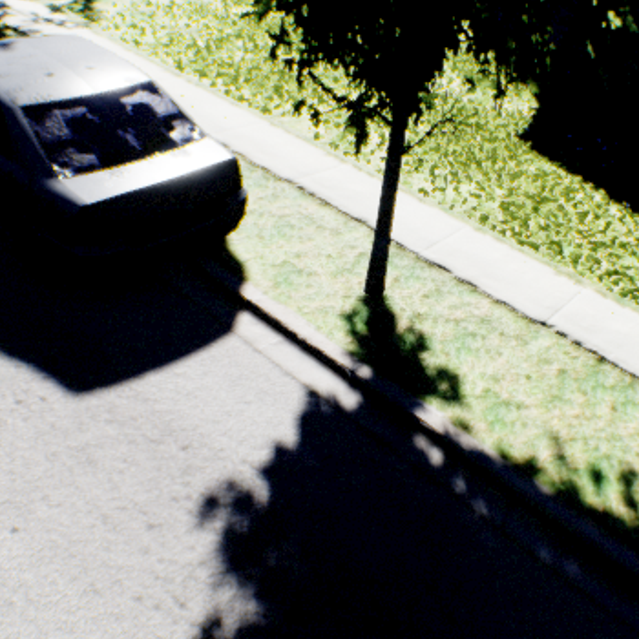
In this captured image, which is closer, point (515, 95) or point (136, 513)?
point (136, 513)

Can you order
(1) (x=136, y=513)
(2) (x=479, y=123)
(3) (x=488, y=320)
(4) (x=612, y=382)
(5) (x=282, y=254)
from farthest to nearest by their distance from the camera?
(2) (x=479, y=123) > (5) (x=282, y=254) > (3) (x=488, y=320) > (4) (x=612, y=382) > (1) (x=136, y=513)

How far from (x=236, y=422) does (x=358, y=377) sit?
44.2 inches

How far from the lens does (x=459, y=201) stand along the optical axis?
8.36 meters

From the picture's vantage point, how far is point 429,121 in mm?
10679

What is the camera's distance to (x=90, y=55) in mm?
6407

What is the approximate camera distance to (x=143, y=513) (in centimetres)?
428

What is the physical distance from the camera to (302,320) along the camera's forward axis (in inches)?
230

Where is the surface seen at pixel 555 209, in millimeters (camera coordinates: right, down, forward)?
(3644, -1700, 8466)

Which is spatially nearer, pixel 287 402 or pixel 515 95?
pixel 287 402

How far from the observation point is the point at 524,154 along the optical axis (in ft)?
32.6

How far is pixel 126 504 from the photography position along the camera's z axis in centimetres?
433

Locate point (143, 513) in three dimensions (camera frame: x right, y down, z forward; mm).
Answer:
(-1153, 1320, 4283)

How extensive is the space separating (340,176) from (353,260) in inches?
86.8

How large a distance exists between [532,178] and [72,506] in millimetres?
8054

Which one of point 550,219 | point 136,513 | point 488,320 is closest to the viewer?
point 136,513

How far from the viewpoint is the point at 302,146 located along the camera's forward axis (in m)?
9.14

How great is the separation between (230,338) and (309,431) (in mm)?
1338

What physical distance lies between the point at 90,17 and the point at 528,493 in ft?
44.5

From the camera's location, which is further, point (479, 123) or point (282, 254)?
point (479, 123)

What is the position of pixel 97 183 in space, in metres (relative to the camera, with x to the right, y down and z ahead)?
(-1.85, -1.18, 5.43)

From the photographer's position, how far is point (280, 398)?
519cm

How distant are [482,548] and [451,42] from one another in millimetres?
3914
